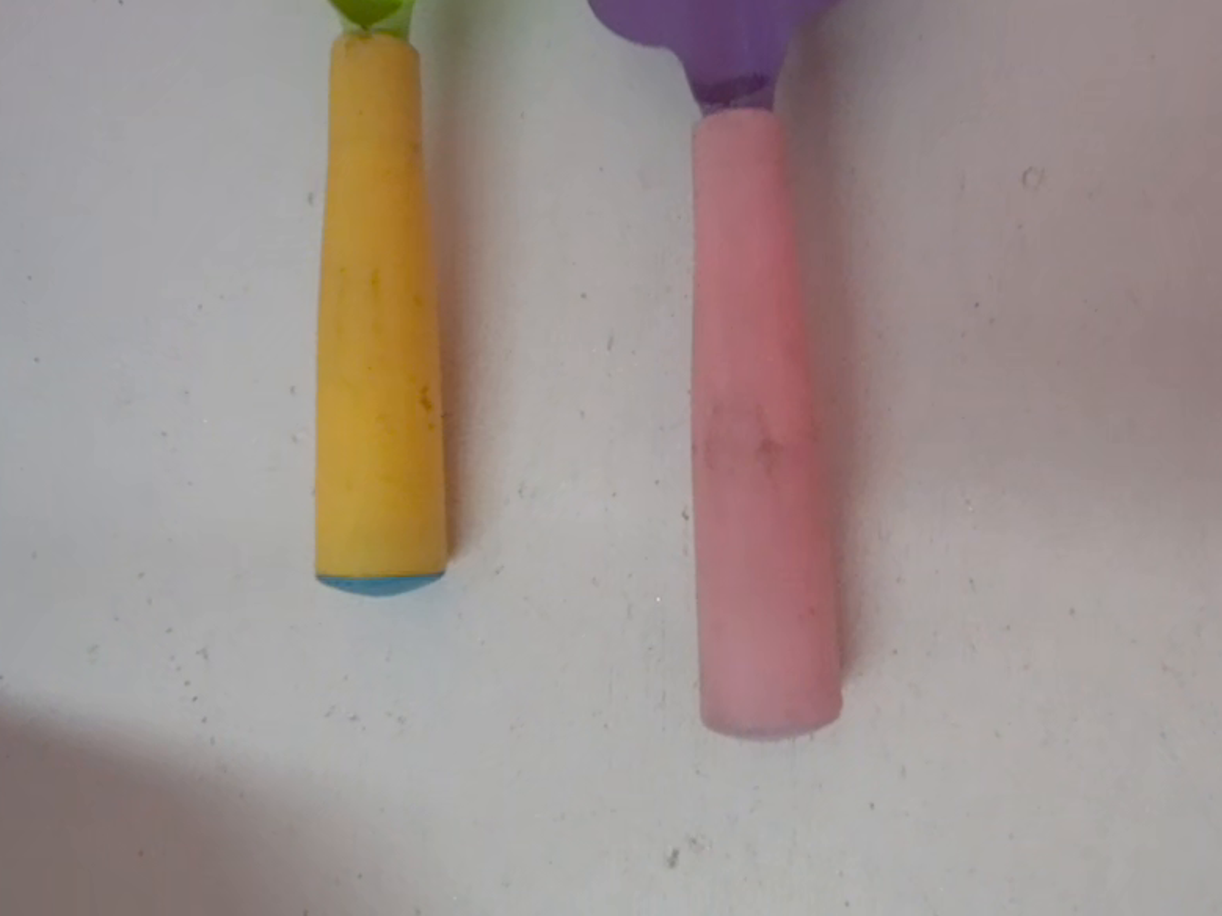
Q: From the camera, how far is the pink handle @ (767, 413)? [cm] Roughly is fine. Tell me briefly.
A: The pink handle @ (767, 413) lies at roughly 18 cm from the camera.
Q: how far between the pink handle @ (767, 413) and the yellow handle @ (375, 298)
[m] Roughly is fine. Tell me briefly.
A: The straight-line distance between the pink handle @ (767, 413) and the yellow handle @ (375, 298) is 0.08 m.
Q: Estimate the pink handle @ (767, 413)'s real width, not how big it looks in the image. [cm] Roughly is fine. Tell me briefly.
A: From the image, the width of the pink handle @ (767, 413) is estimated at 2 cm.
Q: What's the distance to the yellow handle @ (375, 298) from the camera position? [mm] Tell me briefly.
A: The yellow handle @ (375, 298) appears at a camera distance of 208 mm.
